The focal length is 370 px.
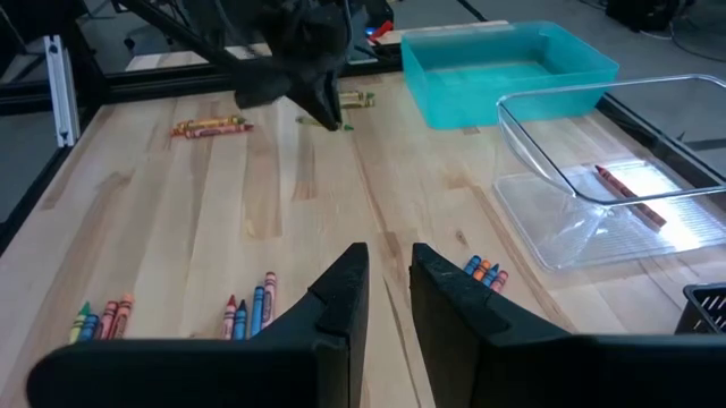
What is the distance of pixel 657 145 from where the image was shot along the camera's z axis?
443 mm

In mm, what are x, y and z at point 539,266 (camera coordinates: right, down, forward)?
(162, 58, 333)

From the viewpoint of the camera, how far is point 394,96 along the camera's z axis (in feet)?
1.850

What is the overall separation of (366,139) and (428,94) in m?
0.097

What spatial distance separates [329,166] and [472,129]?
0.199 m

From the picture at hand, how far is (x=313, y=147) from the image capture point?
0.475m

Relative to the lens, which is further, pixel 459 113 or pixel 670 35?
pixel 670 35

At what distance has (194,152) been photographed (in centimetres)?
47.7

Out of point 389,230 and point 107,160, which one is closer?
point 389,230

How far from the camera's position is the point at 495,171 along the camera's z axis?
1.410 ft

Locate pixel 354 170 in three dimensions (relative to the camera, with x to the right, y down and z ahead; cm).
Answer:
(-0.7, -3.8, 44.0)

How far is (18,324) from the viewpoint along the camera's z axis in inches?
12.05

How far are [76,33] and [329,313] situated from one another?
64.0cm

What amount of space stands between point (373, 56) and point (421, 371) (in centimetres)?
50.3

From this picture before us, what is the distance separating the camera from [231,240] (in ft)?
1.205

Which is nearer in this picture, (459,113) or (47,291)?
(47,291)

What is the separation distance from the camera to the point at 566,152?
1.479ft
